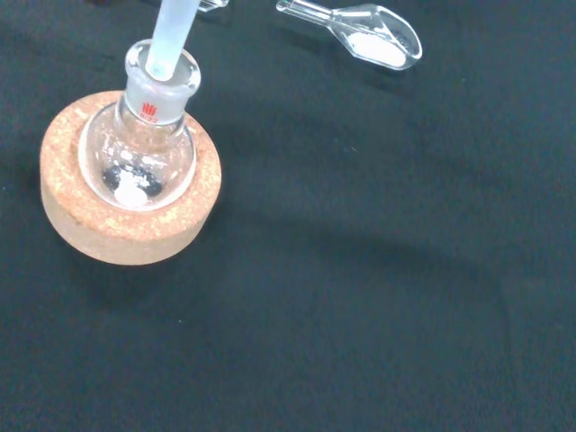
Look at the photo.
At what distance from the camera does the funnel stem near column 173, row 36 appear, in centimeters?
About 18.6 centimeters from the camera.

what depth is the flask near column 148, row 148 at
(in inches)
Depth: 9.1 inches.

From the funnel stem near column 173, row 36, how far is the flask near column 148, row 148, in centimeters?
Straight line: 5.9 centimeters.

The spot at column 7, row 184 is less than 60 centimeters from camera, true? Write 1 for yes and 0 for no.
1

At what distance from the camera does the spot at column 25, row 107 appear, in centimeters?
The camera is 27.1 centimeters from the spot at column 25, row 107.

